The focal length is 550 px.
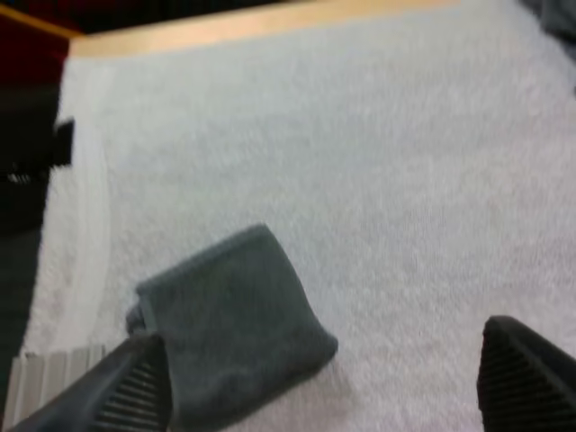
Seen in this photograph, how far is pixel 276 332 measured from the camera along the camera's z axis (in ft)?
1.467

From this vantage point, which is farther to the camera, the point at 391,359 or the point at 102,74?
the point at 102,74

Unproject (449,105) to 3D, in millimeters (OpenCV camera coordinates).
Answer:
(164, -132, 606)

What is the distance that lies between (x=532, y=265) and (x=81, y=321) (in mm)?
407

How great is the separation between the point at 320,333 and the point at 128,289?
0.193 meters

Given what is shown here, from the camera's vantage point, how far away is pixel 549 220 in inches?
20.23

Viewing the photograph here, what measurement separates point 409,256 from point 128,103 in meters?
0.381

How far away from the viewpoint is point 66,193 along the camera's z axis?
585 mm

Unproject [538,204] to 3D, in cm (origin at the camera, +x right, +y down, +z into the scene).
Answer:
(22.6, -2.0, 52.4)

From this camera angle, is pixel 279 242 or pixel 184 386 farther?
pixel 279 242

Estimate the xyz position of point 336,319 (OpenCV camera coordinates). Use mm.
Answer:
(32, 81, 478)

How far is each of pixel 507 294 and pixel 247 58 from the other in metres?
0.415

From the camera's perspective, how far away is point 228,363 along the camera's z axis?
0.442 m

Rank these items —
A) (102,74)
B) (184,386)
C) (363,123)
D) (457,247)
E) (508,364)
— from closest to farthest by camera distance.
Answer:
(508,364) → (184,386) → (457,247) → (363,123) → (102,74)

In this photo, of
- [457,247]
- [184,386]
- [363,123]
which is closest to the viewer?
[184,386]

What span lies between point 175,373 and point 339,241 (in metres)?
0.190

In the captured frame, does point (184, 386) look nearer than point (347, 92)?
Yes

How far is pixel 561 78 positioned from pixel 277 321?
16.64 inches

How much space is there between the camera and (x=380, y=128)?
59.7 cm

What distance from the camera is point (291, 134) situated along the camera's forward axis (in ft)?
1.984

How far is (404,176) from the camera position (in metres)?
0.558

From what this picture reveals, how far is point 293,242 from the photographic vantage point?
526 millimetres

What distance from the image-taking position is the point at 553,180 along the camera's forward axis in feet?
1.765
